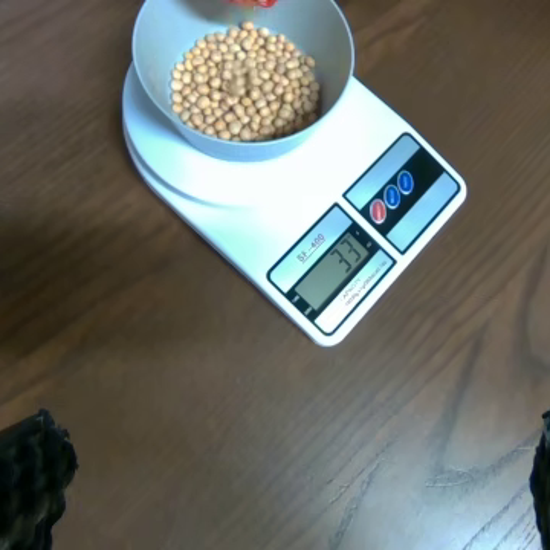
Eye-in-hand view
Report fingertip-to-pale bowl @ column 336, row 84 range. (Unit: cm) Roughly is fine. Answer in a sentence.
It's 24 centimetres.
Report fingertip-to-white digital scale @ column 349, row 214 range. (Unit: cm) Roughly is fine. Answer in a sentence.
It's 24 centimetres.
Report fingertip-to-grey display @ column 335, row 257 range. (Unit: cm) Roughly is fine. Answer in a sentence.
It's 23 centimetres.
